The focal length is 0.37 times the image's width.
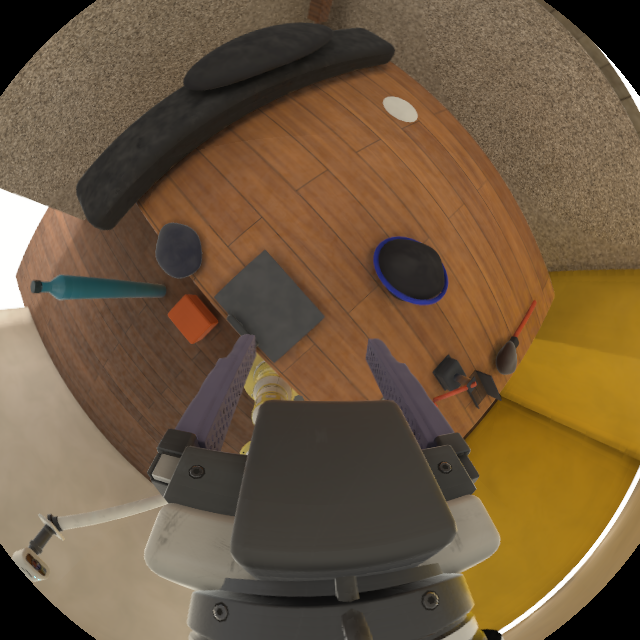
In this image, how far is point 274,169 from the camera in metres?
0.656

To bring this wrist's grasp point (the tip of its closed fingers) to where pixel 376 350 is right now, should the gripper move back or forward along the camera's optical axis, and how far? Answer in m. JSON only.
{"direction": "back", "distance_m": 0.019}

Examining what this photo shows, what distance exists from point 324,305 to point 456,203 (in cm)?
69.6

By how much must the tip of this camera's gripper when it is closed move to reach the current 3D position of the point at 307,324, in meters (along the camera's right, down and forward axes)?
(-0.030, -0.007, 0.511)

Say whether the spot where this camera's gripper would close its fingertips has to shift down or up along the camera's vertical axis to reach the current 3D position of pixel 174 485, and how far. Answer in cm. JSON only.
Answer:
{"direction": "down", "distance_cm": 2.1}

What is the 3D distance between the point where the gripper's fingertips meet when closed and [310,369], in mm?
583

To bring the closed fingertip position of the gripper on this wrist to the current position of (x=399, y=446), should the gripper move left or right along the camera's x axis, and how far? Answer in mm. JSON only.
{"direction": "right", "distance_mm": 20}

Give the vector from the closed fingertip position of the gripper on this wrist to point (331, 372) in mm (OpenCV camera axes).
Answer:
(43, 149, 578)

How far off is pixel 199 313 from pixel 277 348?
0.770 meters

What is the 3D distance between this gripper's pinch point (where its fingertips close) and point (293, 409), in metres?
0.122

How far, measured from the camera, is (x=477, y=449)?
5.279 feet

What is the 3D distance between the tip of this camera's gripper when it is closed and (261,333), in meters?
0.519

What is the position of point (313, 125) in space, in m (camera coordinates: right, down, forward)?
(-0.024, -0.713, 0.656)

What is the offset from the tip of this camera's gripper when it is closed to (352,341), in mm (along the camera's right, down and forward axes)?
(110, 49, 579)

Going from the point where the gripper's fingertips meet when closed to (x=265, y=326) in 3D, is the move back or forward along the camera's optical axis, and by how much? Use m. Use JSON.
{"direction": "forward", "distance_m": 0.493}

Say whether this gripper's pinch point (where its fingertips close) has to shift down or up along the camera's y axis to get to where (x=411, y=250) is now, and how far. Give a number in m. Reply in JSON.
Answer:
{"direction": "up", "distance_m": 0.228}

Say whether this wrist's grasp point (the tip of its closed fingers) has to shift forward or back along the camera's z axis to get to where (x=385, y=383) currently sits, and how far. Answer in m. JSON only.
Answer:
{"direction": "back", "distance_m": 0.041}

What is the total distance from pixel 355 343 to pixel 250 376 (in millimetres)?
900

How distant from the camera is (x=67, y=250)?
1099mm

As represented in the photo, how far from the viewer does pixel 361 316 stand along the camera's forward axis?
744 mm
